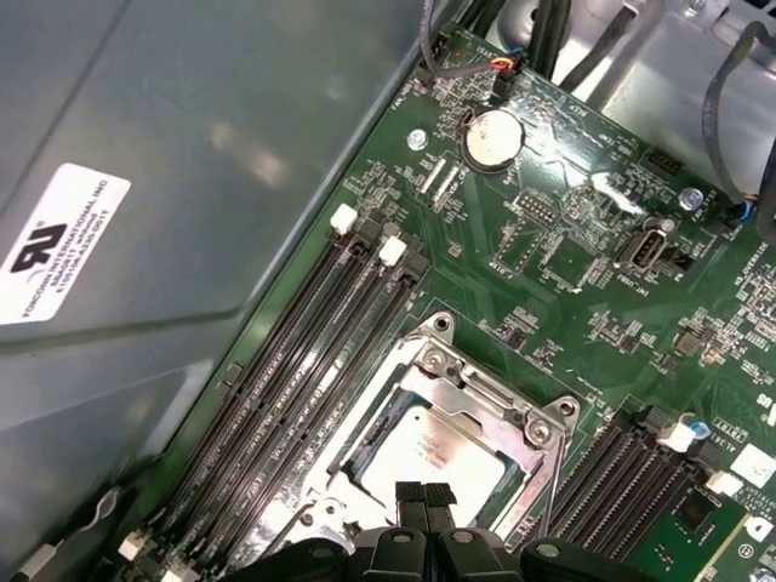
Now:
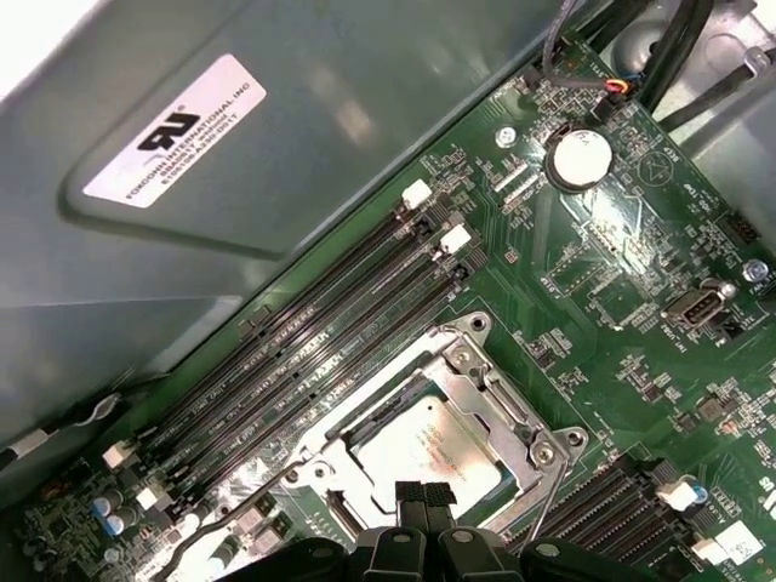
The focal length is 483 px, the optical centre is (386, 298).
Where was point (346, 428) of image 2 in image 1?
[344, 459]
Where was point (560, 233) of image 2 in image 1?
[495, 215]
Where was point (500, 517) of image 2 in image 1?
[515, 505]
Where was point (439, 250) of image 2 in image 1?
[381, 265]
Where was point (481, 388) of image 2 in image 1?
[461, 385]
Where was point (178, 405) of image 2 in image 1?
[181, 481]
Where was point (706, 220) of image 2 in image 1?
[630, 163]
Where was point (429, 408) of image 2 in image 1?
[417, 418]
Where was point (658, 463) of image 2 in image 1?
[649, 411]
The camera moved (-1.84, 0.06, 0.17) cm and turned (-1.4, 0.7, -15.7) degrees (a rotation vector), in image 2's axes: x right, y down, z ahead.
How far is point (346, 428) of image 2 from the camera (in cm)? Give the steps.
Match in image 1: (344, 459)
Lens distortion: small
With the camera's turn undone = (344, 459) rotated by (1.4, -0.7, 15.7) degrees = (298, 428)
Shift in x = 298 − 346 = -48 px
Pixels from centre = 298 − 386 = -88 px
Depth = (focal length × move right − pixels from centre × move ahead) ÷ shift = (483 × (-1.84) − (-88) × 0.17) ÷ (-48) = (-888.72 − (-14.96)) ÷ (-48) = -873.76 ÷ (-48) = 18.2 cm
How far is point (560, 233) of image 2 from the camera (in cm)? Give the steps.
Match in image 1: (495, 215)
Lens distortion: small
With the camera's turn undone = (495, 215) rotated by (1.4, -0.7, 15.7) degrees = (509, 235)
Shift in x = 509 − 560 = -51 px
Pixels from centre = 509 − 386 = 123 px
Depth = (focal length × move right − pixels from centre × move ahead) ÷ shift = (483 × (-1.84) − 123 × 0.17) ÷ (-51) = (-888.72 − 20.91) ÷ (-51) = -909.63 ÷ (-51) = 17.8 cm
